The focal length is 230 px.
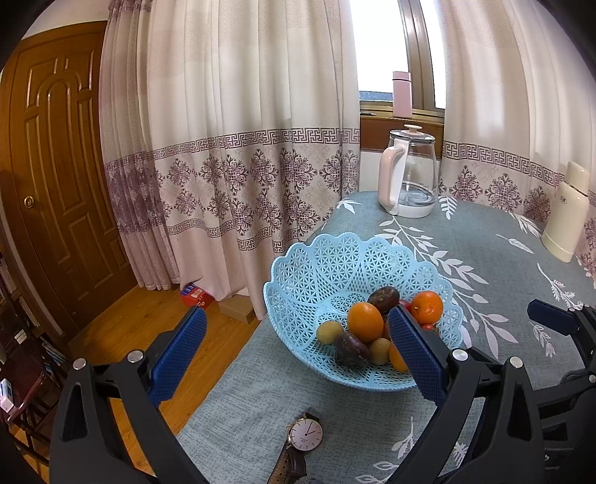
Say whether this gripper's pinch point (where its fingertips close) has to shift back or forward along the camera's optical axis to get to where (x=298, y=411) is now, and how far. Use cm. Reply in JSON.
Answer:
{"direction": "forward", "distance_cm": 3.4}

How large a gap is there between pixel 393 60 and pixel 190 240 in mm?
1271

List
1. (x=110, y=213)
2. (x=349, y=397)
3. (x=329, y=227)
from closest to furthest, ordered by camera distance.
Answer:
(x=349, y=397) → (x=329, y=227) → (x=110, y=213)

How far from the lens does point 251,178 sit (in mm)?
791

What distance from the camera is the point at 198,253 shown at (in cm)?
115.1

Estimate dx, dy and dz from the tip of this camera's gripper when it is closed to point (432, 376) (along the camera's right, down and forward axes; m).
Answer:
(0.049, 0.012, -0.070)

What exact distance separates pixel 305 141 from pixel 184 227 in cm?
79.1

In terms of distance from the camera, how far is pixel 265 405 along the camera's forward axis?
0.562ft

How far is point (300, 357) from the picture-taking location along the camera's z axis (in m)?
0.154

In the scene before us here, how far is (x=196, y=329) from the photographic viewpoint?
0.314 feet

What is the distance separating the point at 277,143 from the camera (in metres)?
0.699

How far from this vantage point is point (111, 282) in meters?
1.224

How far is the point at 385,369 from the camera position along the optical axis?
187 mm

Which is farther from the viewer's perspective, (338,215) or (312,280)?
(338,215)

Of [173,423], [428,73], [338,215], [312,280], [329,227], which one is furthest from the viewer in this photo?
[173,423]

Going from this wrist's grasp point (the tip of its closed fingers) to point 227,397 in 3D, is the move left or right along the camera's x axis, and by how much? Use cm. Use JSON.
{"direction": "left", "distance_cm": 6.7}

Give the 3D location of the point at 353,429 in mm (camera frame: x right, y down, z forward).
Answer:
(50, 161, 146)

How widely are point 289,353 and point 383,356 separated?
9.6cm

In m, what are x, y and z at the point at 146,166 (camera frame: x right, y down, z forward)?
(-0.828, -0.433, 1.024)

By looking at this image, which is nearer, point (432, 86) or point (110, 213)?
point (432, 86)

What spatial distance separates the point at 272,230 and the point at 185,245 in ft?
1.948

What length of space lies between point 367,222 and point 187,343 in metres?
0.420

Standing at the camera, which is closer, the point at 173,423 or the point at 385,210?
the point at 385,210

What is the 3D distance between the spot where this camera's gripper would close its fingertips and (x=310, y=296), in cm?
14.5

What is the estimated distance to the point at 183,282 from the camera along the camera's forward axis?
1241 millimetres

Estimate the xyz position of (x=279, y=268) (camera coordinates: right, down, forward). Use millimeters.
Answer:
(-18, 27, 250)

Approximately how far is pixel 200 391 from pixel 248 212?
801 millimetres
